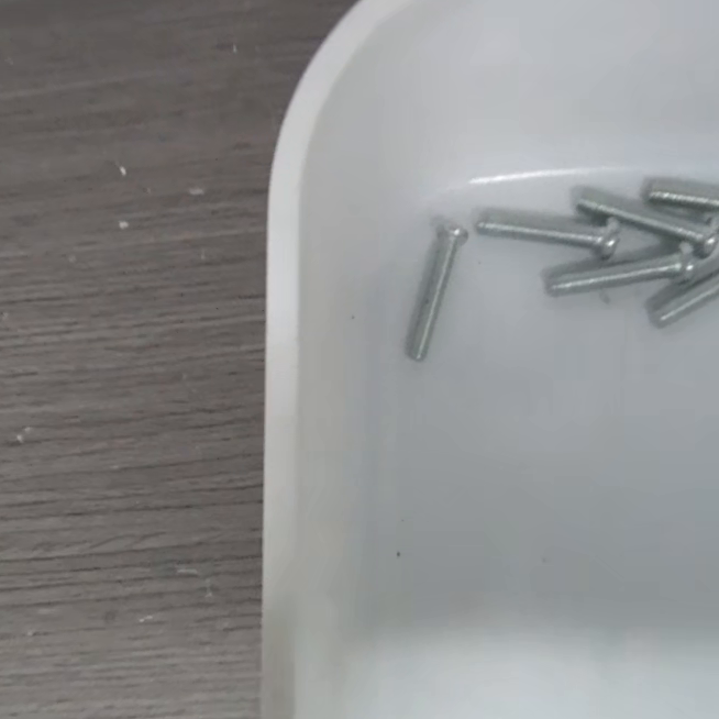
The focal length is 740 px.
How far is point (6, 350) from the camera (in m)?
0.201
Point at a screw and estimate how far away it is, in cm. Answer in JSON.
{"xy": [449, 233], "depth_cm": 19.1}
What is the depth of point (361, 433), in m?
0.184
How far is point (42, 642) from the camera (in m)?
0.191
